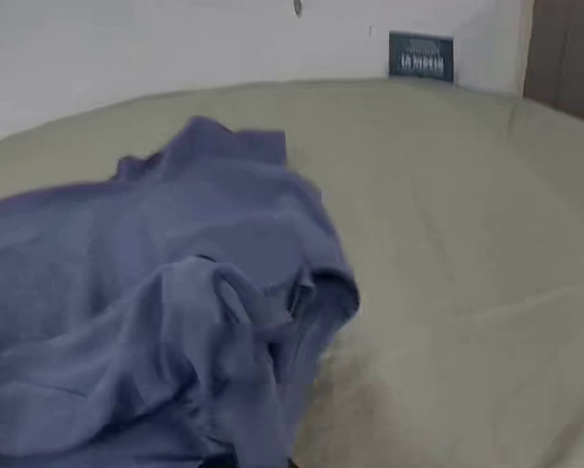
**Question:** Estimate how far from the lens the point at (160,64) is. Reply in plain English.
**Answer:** Maybe 821 millimeters.

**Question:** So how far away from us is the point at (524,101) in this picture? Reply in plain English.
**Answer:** The point at (524,101) sits about 679 millimeters away.

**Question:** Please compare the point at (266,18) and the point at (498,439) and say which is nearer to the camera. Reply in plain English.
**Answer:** That's the point at (498,439).

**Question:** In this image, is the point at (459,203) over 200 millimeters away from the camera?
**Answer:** Yes

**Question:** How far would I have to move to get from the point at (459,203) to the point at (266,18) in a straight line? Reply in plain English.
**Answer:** ~722 millimeters

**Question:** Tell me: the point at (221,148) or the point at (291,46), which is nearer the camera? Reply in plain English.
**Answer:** The nearer one is the point at (221,148).

